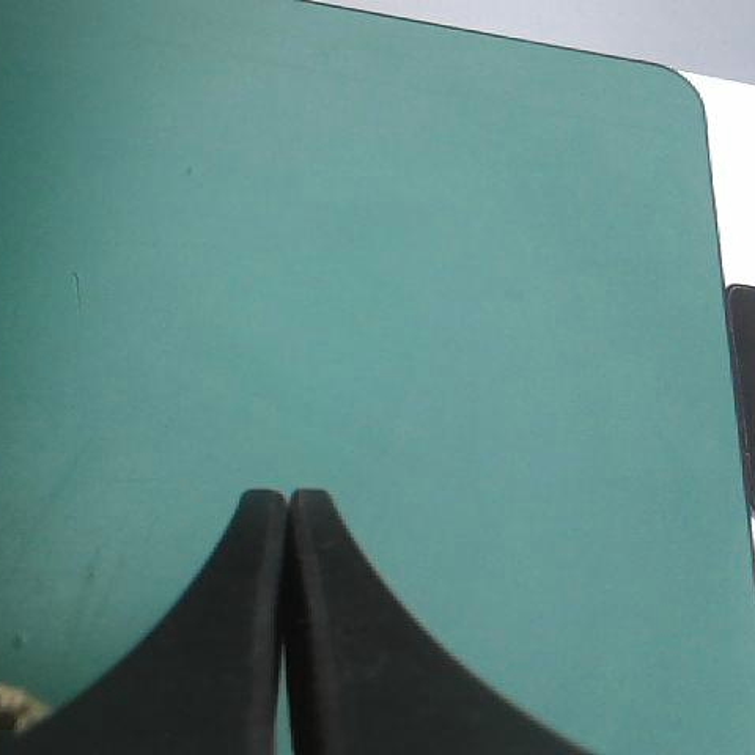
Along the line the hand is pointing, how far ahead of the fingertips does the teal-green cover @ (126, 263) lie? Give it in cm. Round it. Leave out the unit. 29
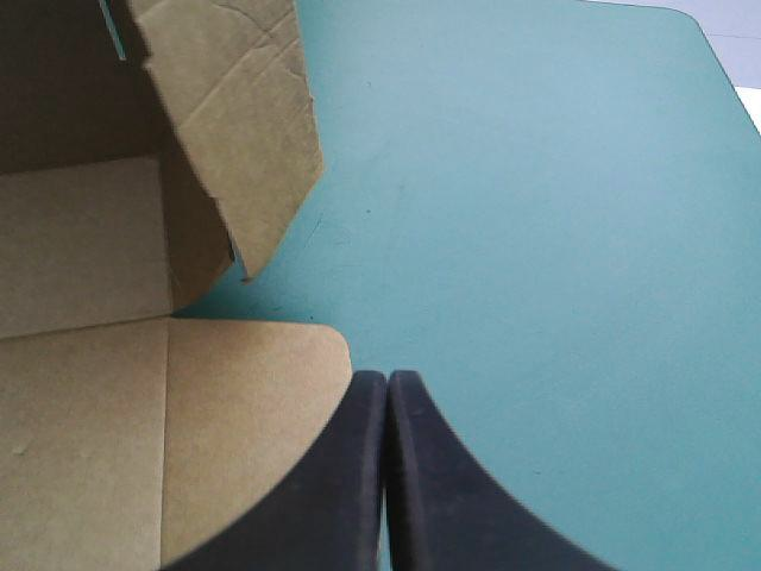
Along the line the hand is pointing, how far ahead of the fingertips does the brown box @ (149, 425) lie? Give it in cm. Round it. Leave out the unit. 14
